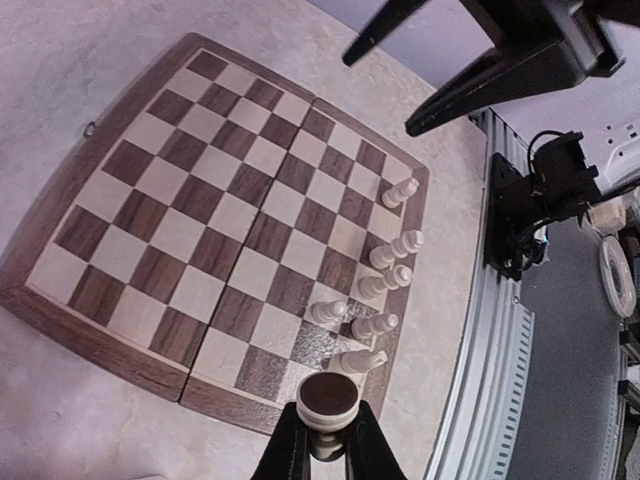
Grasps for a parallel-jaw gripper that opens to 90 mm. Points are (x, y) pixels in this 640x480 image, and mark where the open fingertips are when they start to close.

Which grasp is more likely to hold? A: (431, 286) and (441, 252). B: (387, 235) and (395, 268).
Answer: B

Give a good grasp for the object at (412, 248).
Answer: [[364, 235], [417, 265]]

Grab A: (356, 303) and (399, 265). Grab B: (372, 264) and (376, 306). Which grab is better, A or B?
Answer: B

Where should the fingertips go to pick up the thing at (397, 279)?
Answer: [[366, 270], [391, 297]]

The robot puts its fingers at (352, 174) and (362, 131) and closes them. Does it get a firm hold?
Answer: No

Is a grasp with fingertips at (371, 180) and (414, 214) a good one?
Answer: Yes

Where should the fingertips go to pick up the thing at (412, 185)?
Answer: [[382, 181], [404, 213]]

